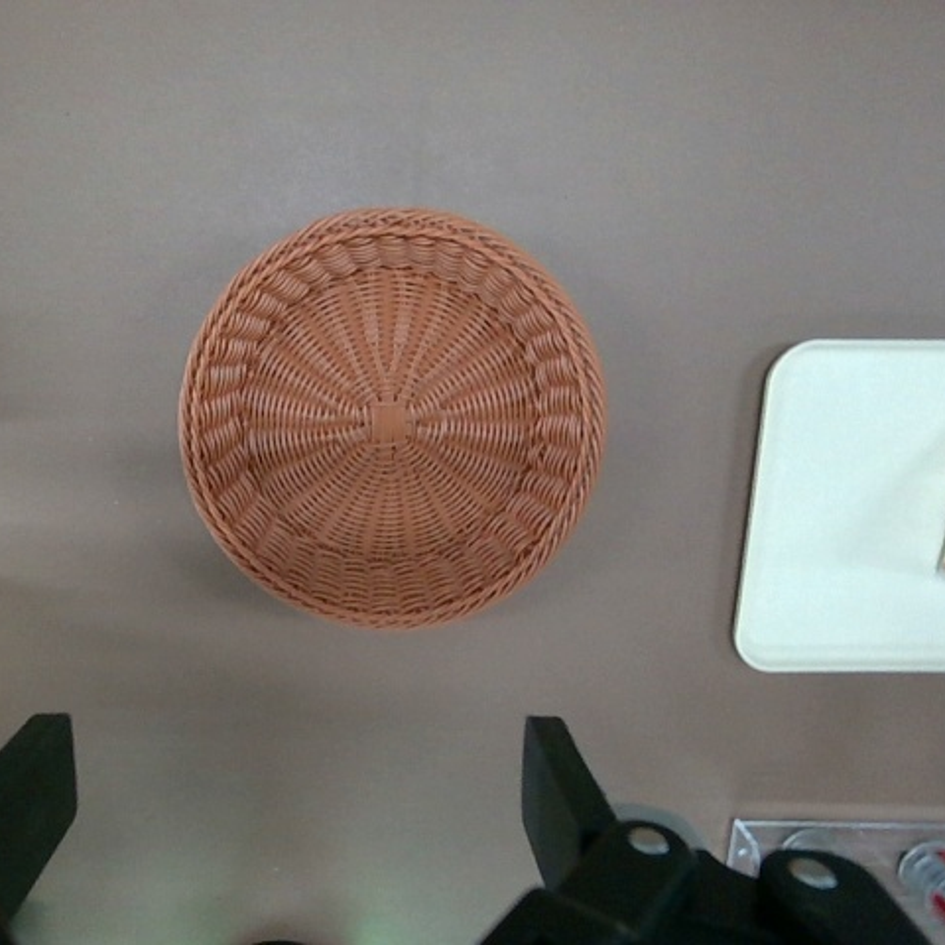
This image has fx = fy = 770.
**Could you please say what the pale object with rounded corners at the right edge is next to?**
The round woven basket

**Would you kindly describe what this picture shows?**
A round brown woven basket sits on a plain grey surface, with part of a white rounded tray-like object to the right, a clear container at the lower right and black gripper jaws along the bottom edge.

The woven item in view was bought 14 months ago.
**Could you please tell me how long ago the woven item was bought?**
It was bought 14 months ago.

**Give the end-effector-frame move to the basket at (394,418), all three parts. Round it. Write numbers in words.**
right: four centimetres, up: three centimetres, forward: forty-one centimetres

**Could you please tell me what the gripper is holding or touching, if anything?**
Nothing; the jaws are open

